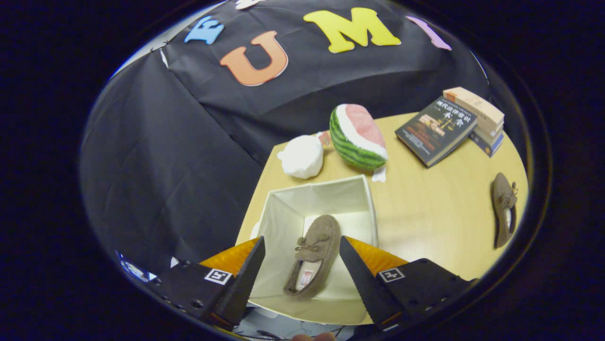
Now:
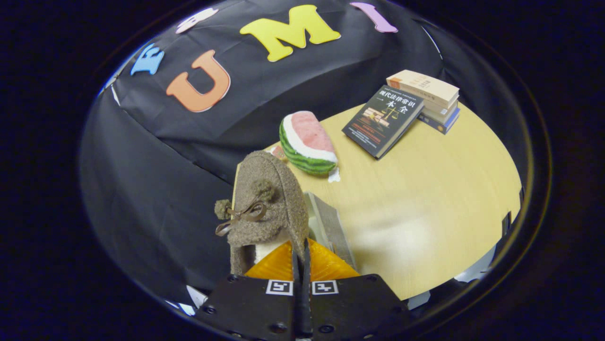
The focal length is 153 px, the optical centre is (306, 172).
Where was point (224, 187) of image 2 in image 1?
[252, 167]
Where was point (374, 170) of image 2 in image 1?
[422, 179]
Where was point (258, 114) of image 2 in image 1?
[310, 99]
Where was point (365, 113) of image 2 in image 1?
[421, 119]
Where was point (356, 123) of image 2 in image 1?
[410, 127]
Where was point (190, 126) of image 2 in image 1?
[235, 98]
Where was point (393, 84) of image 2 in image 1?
[449, 97]
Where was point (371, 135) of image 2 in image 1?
[426, 141]
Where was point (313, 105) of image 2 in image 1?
[365, 102]
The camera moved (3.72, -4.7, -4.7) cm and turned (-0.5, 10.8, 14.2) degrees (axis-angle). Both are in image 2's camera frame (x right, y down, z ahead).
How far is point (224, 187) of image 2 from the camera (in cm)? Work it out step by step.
Match in image 1: (252, 167)
Lens distortion: too large to triangulate
Depth by eye ≈ 90.7 cm
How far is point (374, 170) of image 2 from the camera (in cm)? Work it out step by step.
Match in image 1: (422, 179)
Lens distortion: too large to triangulate
Depth by eye ≈ 42.2 cm
